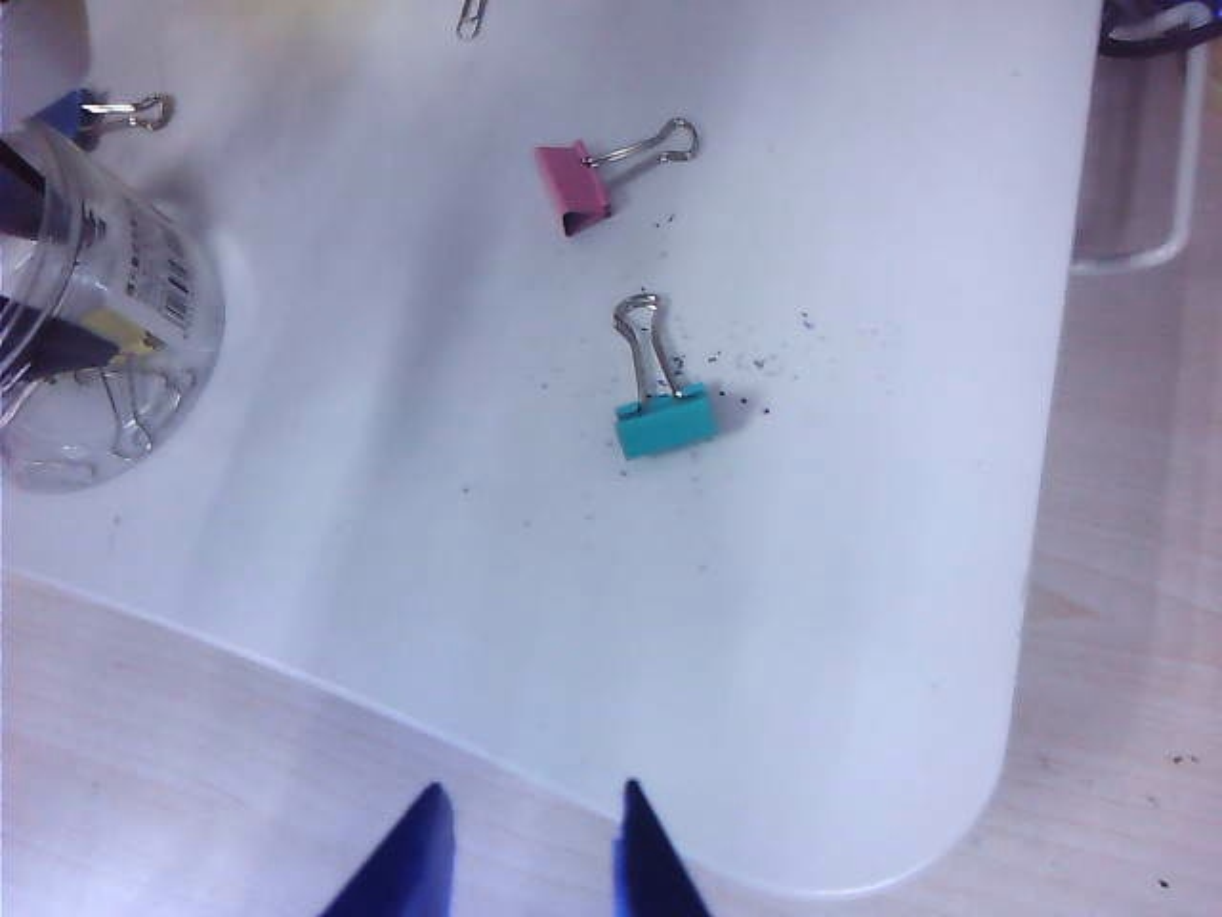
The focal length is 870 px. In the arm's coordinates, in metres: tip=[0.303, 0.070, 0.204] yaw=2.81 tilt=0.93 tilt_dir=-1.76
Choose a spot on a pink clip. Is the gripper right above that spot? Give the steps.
Pink clip: at (566, 167)
Spot straight below the gripper: (690, 795)
Gap right in the image ~ -0.034 m
Gap up in the image ~ 0.175 m
Image right, in the arm's axes = (cos(yaw), sin(yaw)) = (cos(2.81), sin(2.81)) = (-0.946, 0.326)
Image up, in the arm's axes = (-sin(yaw), cos(yaw)) = (-0.326, -0.946)
Move = gap right * image right + gap up * image up = -0.034 * (-0.946, 0.326) + 0.175 * (-0.326, -0.946) = (-0.025, -0.177) m
New position = tip + move = (0.303, 0.070) + (-0.025, -0.177) = (0.278, -0.107) m
Distance to move = sqrt((-0.025)**2 + (-0.177)**2) = 0.179 m
Lined up (within 0.02 m)? 0.179 >= 0.02, so no
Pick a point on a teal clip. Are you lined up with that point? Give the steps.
Teal clip: at (669, 419)
Spot straight below the gripper: (690, 795)
Gap right in the image ~ -0.002 m
Gap up in the image ~ 0.092 m
Image right, in the arm's axes = (cos(yaw), sin(yaw)) = (cos(2.81), sin(2.81)) = (-0.946, 0.326)
Image up, in the arm's axes = (-sin(yaw), cos(yaw)) = (-0.326, -0.946)
Move = gap right * image right + gap up * image up = -0.002 * (-0.946, 0.326) + 0.092 * (-0.326, -0.946) = (-0.028, -0.088) m
New position = tip + move = (0.303, 0.070) + (-0.028, -0.088) = (0.275, -0.018) m
Distance to move = sqrt((-0.028)**2 + (-0.088)**2) = 0.092 m
Lined up (within 0.02 m)? 0.092 >= 0.02, so no
